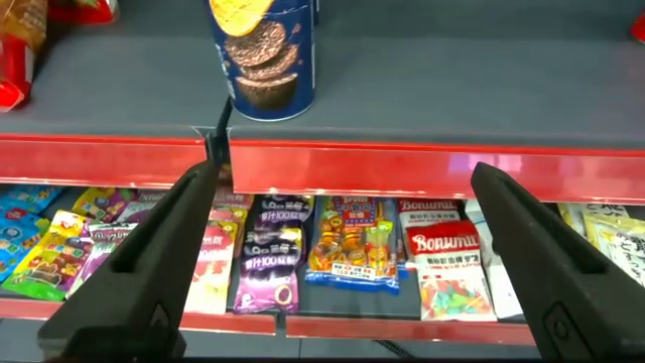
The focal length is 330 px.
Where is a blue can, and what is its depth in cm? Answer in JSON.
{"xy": [268, 50], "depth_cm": 20.3}
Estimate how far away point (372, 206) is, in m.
0.64
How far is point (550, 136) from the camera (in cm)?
22.9
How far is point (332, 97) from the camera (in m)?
0.26
